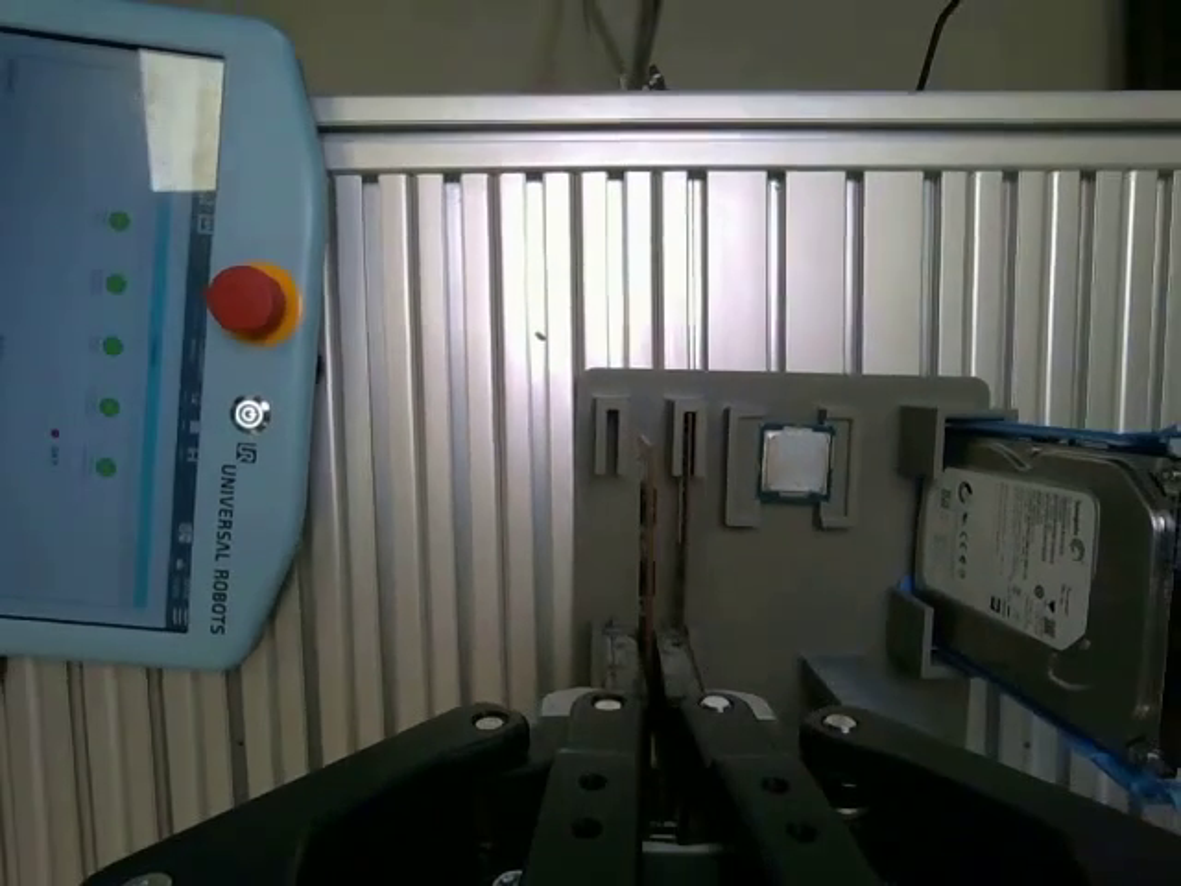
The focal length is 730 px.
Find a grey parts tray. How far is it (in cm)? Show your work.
Pixel: (788, 580)
Edge pixels: (774, 703), (782, 375)
Apparent span = sqrt((782 - 774)**2 + (703 - 375)**2) = 328 px
True span ~ 16.6 cm
Depth = focal length * true span / apparent span = 730 * 16.6 / 328 = 36.9 cm
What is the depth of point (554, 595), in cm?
37.1
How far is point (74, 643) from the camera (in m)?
0.333
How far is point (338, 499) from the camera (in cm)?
36.4
